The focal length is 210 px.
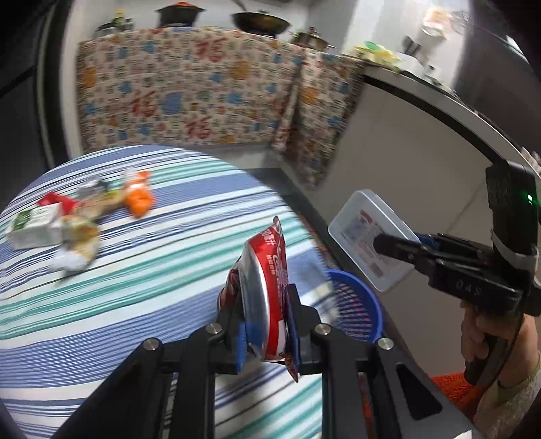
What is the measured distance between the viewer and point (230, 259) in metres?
0.263

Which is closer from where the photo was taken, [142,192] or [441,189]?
[142,192]

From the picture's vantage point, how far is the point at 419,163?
476mm

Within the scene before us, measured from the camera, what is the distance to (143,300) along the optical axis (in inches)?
7.56

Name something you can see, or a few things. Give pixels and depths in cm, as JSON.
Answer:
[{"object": "red wrapper", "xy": [267, 270], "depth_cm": 9.3}, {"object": "blue basket", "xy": [358, 304], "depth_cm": 54.9}, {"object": "striped table", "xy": [101, 297], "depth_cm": 17.4}]

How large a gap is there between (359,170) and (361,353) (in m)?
0.761

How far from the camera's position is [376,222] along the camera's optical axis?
175 mm

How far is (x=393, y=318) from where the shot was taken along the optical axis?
62.7 centimetres

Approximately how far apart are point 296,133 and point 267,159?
25.6 centimetres

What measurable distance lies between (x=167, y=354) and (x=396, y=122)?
0.751 m

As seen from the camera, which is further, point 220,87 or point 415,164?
point 220,87

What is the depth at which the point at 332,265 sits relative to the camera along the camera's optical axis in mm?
910

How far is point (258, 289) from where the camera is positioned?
89 mm

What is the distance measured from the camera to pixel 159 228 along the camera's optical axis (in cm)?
26.5

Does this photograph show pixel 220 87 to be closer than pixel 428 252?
No

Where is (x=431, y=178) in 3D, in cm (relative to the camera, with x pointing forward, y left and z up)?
(44.8, -47.5, 15.7)

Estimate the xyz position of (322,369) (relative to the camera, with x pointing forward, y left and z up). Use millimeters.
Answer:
(64, -21, -51)

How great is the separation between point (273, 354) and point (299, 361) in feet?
0.080
